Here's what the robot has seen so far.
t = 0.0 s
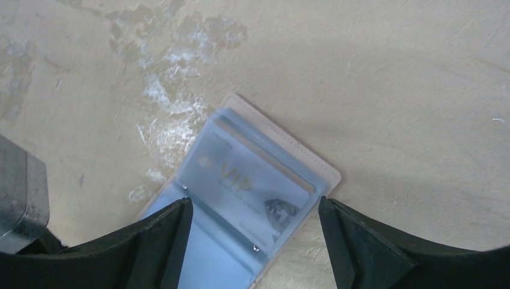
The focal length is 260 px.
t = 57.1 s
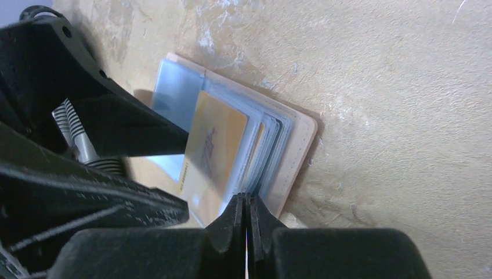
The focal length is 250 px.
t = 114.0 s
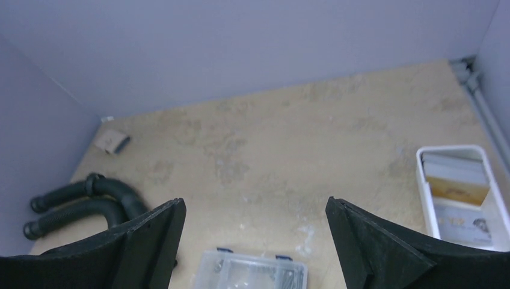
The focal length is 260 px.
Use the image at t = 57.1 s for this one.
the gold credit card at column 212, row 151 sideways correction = 23 mm to the left.
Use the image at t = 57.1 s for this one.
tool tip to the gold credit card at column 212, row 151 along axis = 36 mm.
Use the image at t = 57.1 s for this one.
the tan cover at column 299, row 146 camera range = 141 mm.
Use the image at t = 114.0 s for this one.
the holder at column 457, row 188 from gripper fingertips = 428 mm.
